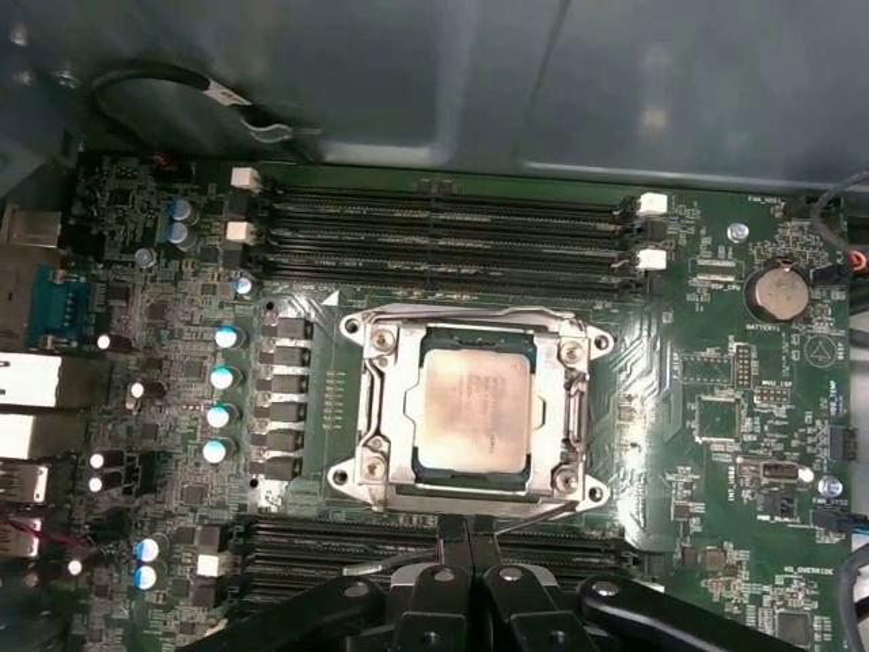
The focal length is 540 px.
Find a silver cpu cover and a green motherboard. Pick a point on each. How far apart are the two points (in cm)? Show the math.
Silver cpu cover: at (471, 428), depth: about 19.2 cm
Green motherboard: at (716, 433), depth: about 20.0 cm
Gap in the image plane: about 9.2 cm
Depth gap = 20.0 - 19.2 = 0.8 cm
Straight-line distance = sqrt(gap in the image plane^2 + depth gap^2) = sqrt(9.2^2 + 0.8^2) = 9.2 cm
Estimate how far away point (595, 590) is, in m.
0.104
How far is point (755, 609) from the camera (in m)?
0.194
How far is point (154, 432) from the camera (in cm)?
19.8
